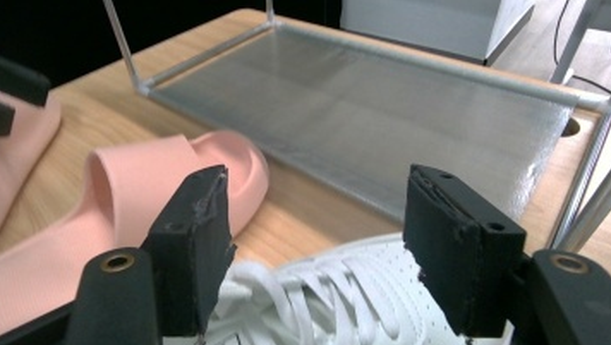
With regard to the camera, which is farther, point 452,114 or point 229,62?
point 229,62

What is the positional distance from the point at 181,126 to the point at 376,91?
0.233 m

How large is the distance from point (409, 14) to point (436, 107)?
1.512 metres

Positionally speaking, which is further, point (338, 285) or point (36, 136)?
point (36, 136)

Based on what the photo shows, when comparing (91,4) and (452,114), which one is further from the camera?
(91,4)

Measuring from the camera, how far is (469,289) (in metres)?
0.074

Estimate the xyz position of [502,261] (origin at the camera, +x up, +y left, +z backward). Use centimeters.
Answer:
(-1.7, -3.7, -7.2)

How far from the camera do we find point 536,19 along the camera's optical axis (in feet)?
6.935

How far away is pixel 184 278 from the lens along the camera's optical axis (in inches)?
2.79

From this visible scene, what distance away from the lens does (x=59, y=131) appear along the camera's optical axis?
0.425m

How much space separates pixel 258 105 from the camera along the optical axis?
439 mm

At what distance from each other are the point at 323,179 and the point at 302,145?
2.30 inches

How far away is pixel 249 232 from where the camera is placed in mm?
303

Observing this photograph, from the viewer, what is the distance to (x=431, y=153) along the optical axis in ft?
1.194

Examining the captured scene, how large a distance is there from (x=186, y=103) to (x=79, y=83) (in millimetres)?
189

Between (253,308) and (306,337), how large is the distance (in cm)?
5.1

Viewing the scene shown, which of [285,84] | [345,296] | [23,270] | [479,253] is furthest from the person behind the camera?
[285,84]

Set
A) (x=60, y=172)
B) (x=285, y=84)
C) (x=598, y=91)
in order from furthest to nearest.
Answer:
(x=598, y=91)
(x=285, y=84)
(x=60, y=172)

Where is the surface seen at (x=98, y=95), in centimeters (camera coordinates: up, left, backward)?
(10.4, 27.7, -48.3)

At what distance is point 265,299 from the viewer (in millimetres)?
184

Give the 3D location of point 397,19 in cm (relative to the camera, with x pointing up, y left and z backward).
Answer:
(72.4, -43.1, -178.2)

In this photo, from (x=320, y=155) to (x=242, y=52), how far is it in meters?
0.265

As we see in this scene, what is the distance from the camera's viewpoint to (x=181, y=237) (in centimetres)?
6.9
